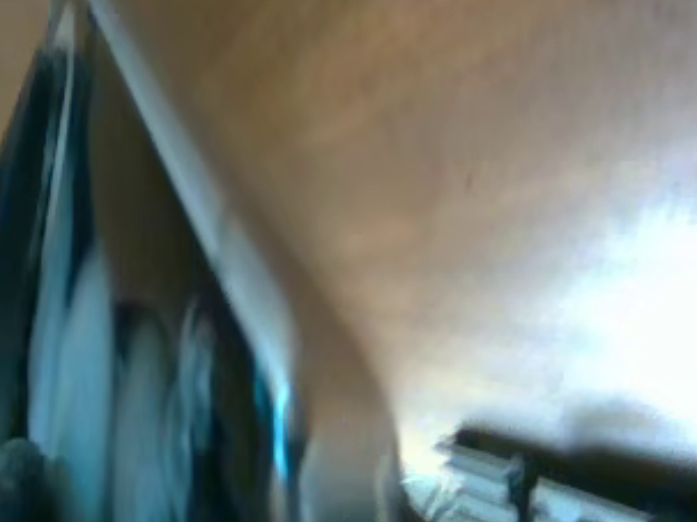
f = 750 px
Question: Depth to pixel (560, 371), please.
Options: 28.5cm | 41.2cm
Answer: 41.2cm

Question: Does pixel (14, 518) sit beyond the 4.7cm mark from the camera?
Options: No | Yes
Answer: Yes

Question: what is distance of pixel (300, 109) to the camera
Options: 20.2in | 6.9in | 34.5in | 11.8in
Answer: 20.2in

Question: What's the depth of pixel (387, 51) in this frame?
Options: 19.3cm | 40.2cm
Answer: 40.2cm

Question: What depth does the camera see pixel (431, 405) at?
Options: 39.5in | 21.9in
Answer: 21.9in

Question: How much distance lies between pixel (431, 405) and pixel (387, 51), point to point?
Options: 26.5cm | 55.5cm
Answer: 26.5cm

